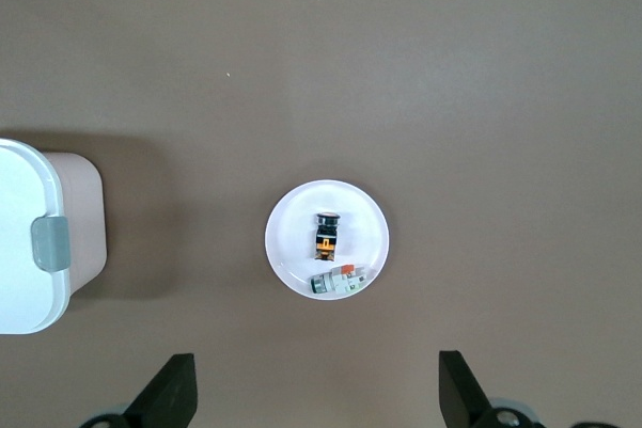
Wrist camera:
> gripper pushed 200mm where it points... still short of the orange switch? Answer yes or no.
yes
